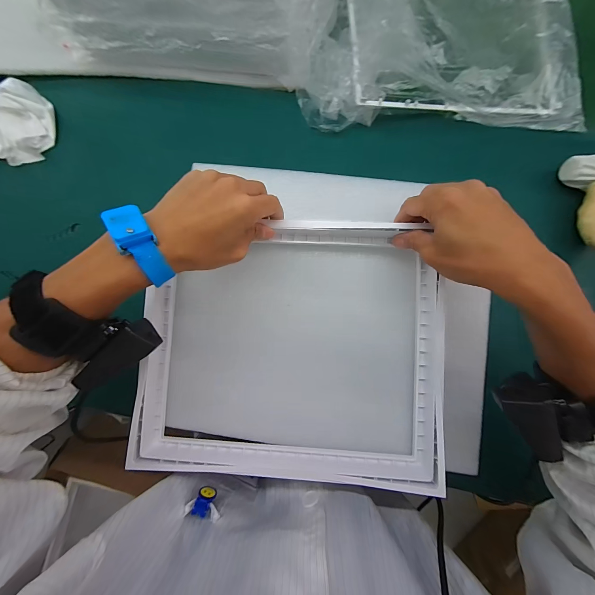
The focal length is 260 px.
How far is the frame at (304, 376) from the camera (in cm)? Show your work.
Opposite edges: (139, 366), (443, 366)
Actual size ≈ 33.7 cm
Apparent size = 443 − 139 = 304 px
Distance from the camera = focal length × actual size / apparent size = 260 × 33.7 / 304 = 28.8 cm
